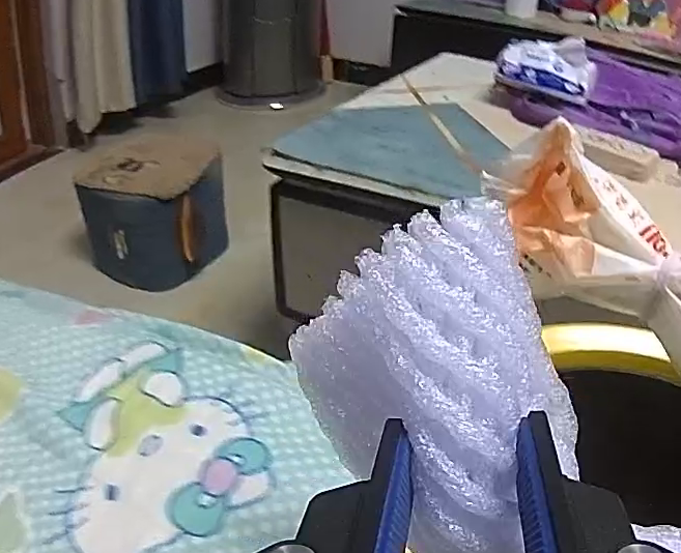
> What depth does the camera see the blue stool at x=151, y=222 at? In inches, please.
Close to 50.0 inches.
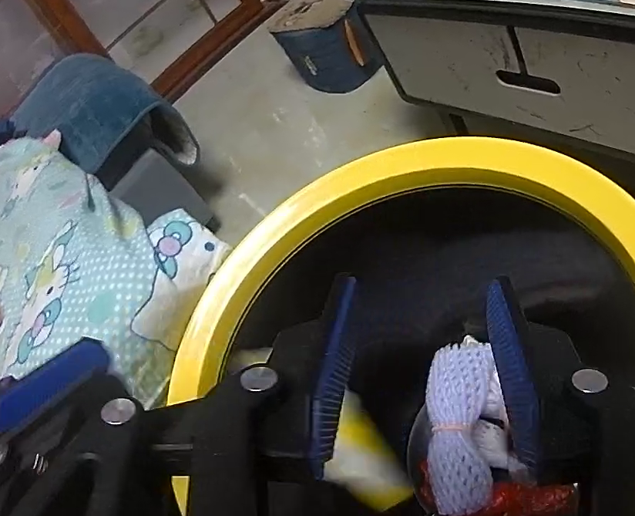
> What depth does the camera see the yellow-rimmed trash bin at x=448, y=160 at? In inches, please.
Close to 10.0 inches.
